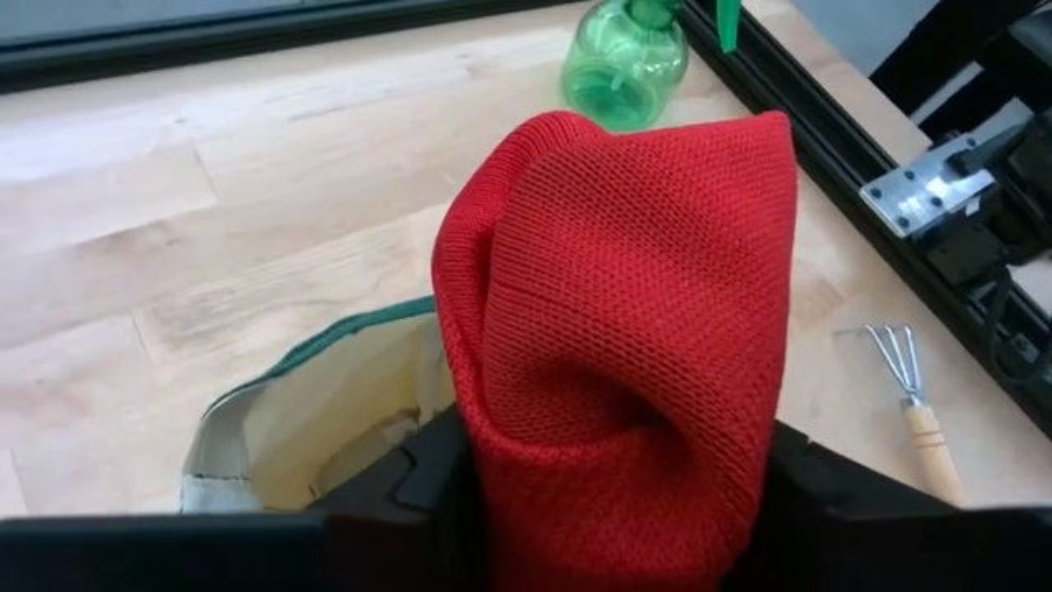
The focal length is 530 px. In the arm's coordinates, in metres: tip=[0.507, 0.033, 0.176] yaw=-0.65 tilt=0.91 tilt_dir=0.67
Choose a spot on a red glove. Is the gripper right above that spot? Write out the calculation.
Red glove: pixel (625, 329)
Going straight down, the gripper lands at: (579, 393)
Error right in the image ≈ -0.013 m, after correcting for the viewing angle (in raw pixels, the point is right of the landing spot)
Error up in the image ≈ -0.009 m, after correcting for the viewing angle (in raw pixels, the point is above the landing spot)
Image right, in the arm's axes = (cos(yaw), sin(yaw)) = (cos(-0.65), sin(-0.65)) = (0.796, -0.605)
Image up, in the arm's axes = (-sin(yaw), cos(yaw)) = (0.605, 0.796)
Move = error right × image right + error up × image up = -0.013 × (0.796, -0.605) + (-0.009) × (0.605, 0.796) = (-0.016, 0.001) m
Goal = tip + move = (0.507, 0.033) + (-0.016, 0.001) = (0.491, 0.034) m
Distance to move = √((-0.016)² + 0.001²) = 0.016 m
Lined up (within 0.02 m)? 0.016 < 0.02, so yes
